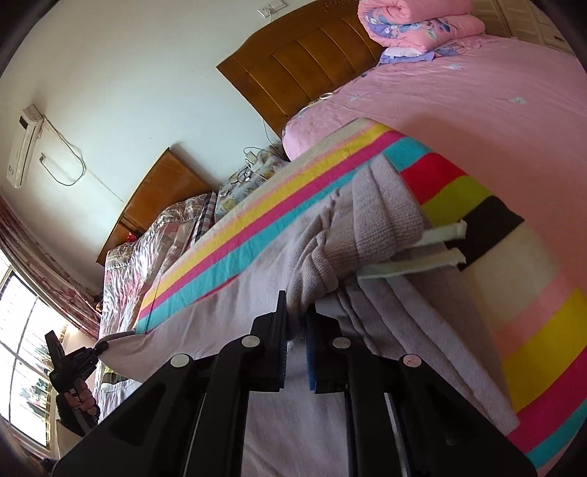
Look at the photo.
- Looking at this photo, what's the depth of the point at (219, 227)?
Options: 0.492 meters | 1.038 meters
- 0.492 meters
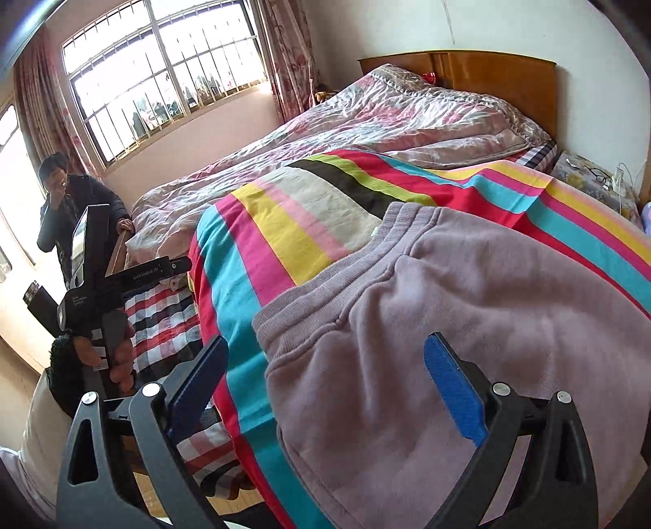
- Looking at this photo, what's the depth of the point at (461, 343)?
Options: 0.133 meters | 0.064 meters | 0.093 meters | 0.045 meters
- 0.133 meters
